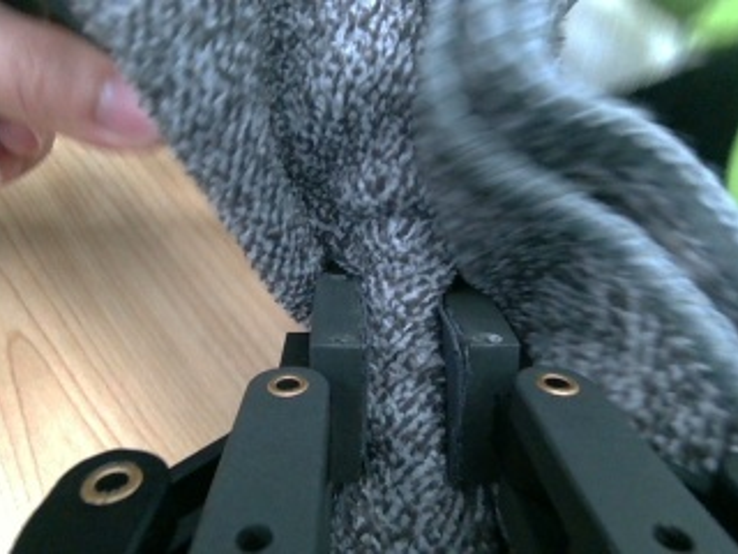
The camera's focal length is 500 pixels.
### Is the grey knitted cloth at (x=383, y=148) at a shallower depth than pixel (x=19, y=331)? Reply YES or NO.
YES

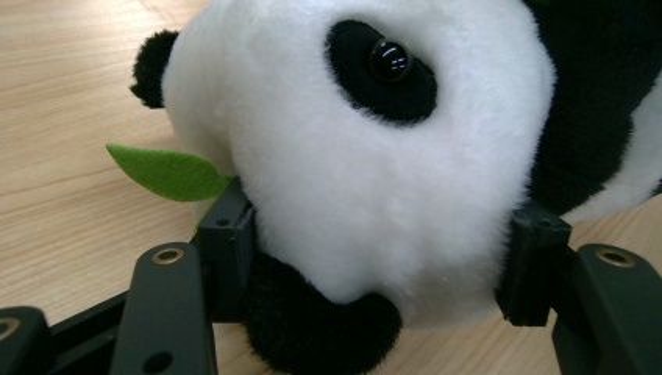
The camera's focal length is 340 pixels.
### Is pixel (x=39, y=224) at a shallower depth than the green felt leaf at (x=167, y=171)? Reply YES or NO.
NO

